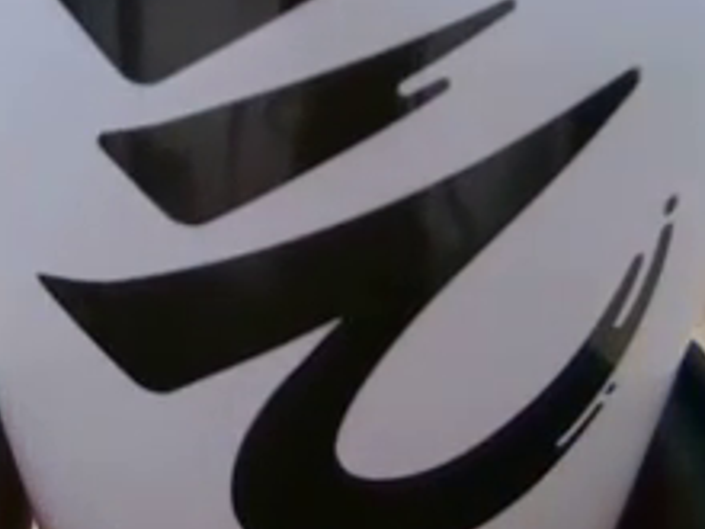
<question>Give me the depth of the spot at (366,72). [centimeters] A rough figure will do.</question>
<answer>6</answer>
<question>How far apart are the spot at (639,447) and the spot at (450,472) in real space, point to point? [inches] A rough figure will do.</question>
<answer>1</answer>
